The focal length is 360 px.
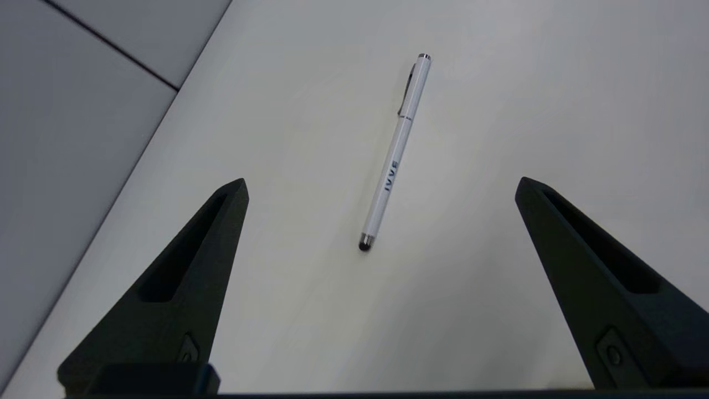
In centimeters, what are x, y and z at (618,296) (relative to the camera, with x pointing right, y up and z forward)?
(5.4, -1.9, 7.3)

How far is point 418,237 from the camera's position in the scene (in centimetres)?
23.7

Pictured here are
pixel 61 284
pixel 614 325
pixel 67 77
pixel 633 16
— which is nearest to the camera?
pixel 614 325

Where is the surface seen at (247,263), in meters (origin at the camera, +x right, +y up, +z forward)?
(-0.080, -0.042, 0.254)

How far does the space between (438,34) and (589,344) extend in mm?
233

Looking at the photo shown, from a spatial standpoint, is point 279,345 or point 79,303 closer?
point 279,345

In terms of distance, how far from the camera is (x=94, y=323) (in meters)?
0.265

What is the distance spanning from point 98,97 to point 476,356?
0.290m

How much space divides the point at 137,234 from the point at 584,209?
316 mm

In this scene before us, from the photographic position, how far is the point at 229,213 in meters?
0.101

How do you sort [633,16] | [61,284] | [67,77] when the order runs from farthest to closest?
1. [61,284]
2. [633,16]
3. [67,77]

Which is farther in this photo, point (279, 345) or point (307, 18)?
point (307, 18)

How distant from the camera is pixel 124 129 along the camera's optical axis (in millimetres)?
256

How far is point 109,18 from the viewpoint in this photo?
21.3cm

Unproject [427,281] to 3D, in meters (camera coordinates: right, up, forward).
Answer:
(0.044, -0.050, 0.232)

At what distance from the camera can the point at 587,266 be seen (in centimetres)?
8.3

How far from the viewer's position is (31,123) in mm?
201

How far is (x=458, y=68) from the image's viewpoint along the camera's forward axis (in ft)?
0.820

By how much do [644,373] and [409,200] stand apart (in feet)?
0.588

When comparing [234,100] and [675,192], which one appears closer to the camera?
[675,192]

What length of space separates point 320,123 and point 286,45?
0.235 ft

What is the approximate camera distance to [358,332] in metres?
0.234

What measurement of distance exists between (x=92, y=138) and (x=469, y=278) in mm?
265
